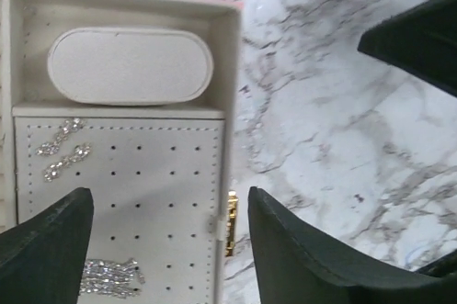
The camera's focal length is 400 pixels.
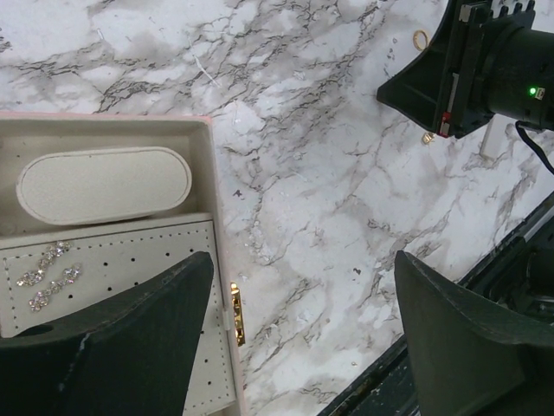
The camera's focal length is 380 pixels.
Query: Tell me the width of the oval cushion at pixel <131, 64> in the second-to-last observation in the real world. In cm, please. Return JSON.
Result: {"answer_cm": 3.3}
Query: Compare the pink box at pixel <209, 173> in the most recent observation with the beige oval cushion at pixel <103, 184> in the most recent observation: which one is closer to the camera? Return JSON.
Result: {"answer": "beige oval cushion"}
